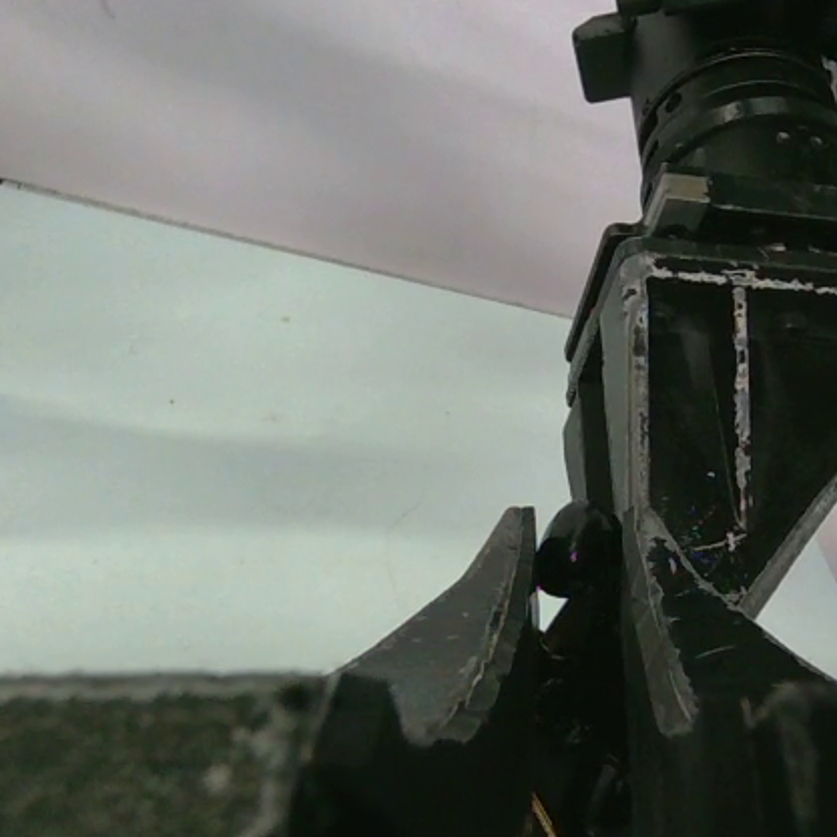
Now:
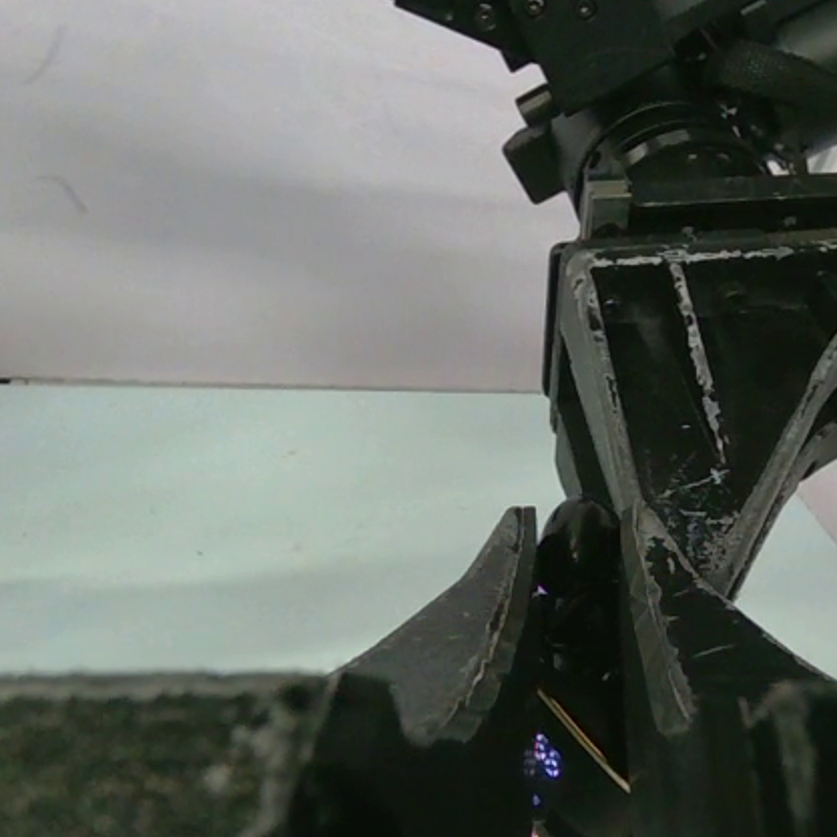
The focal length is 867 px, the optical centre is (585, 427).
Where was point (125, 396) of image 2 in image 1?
[122, 224]
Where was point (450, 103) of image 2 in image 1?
out of view
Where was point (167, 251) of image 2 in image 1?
[193, 80]
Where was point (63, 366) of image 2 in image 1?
[61, 178]
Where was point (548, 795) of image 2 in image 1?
moved
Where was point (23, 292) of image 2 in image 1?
[31, 89]
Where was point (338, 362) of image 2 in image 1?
[348, 236]
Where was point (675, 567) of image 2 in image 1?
on the gripper
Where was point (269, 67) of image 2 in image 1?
out of view
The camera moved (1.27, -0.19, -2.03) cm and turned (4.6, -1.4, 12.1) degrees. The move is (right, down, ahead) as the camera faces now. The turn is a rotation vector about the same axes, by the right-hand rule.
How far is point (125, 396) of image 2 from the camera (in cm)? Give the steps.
In image 1: (122, 224)
Lens distortion: small
With the camera's turn undone = (122, 224) rotated by (-4.6, 1.4, -12.1) degrees = (129, 394)
Shift in x = 129 - 125 = 4 px, too small to triangulate
Depth by eye ≈ 63.5 cm
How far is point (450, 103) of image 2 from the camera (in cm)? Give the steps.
In image 1: out of view, so can't triangulate
Depth by eye ≈ 66.1 cm
